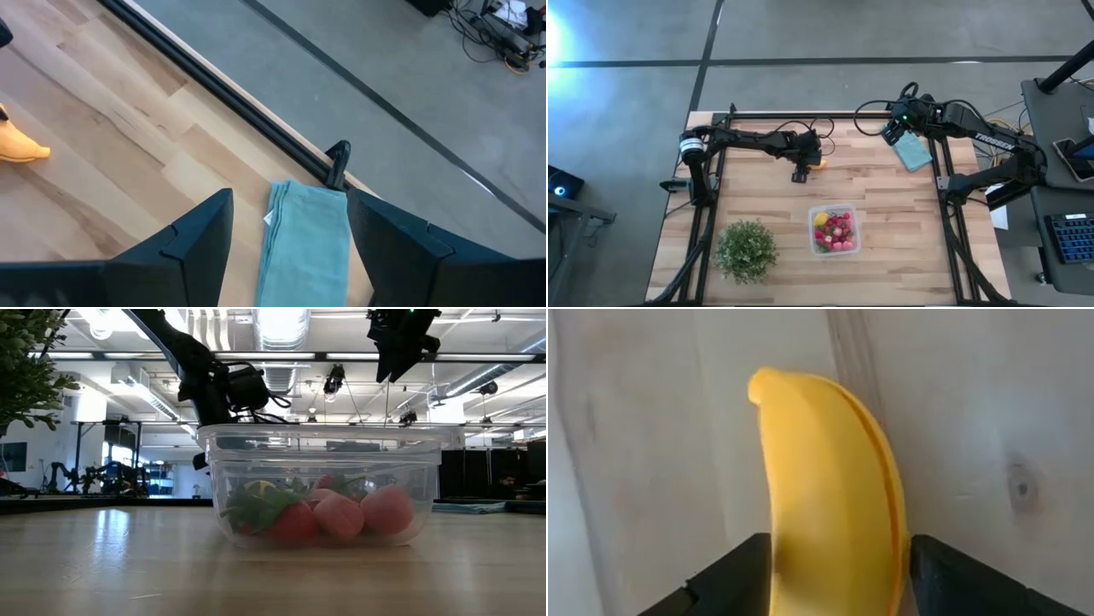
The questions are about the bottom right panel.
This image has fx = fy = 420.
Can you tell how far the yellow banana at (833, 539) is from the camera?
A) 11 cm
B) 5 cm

A)

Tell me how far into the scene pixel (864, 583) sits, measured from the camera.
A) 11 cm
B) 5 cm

A)

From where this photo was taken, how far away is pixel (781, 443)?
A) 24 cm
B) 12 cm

B)

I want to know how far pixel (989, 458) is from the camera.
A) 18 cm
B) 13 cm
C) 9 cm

B)

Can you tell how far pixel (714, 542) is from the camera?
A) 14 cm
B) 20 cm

A)

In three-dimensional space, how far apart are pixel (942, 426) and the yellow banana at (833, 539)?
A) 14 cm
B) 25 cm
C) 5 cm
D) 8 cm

C)

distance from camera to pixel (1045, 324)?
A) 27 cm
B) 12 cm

B)

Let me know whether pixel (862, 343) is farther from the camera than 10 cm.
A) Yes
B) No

A)

